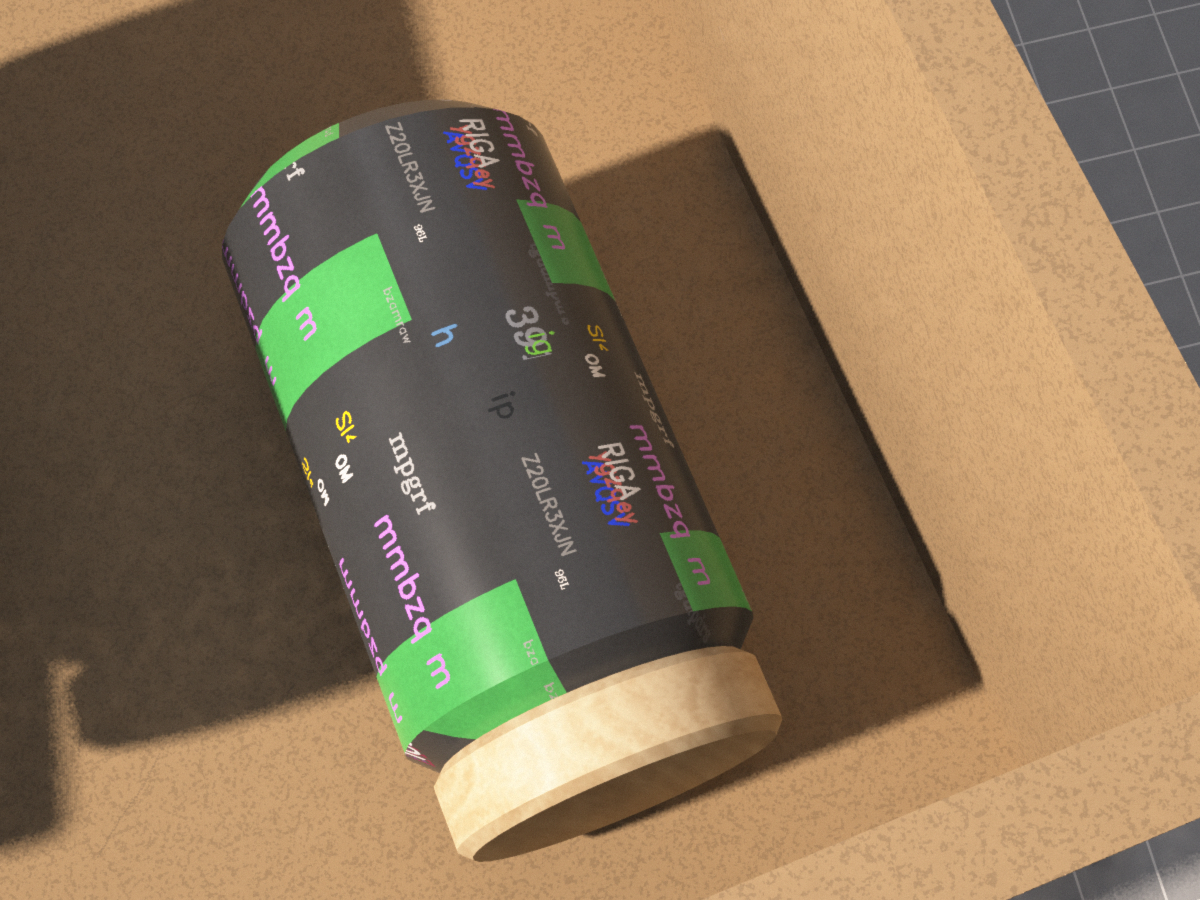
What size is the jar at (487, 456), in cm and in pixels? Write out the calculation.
Physical size ≈ 13.1 cm
Opposite edges: (352, 117), (631, 815)
Size in pixels = √((631 − 352)² + (815 − 117)²) = 752 px
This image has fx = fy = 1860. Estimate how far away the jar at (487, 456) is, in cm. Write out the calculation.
Depth = focal length × physical size / size in pixels = 1860 × 13.1 / 752 = 32.4 cm
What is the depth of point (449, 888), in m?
0.338
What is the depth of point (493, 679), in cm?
28.8
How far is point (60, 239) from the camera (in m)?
0.379
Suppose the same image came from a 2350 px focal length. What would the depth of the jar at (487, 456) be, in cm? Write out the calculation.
Depth = focal length × physical size / size in pixels = 2350 × 13.1 / 752 = 40.9 cm
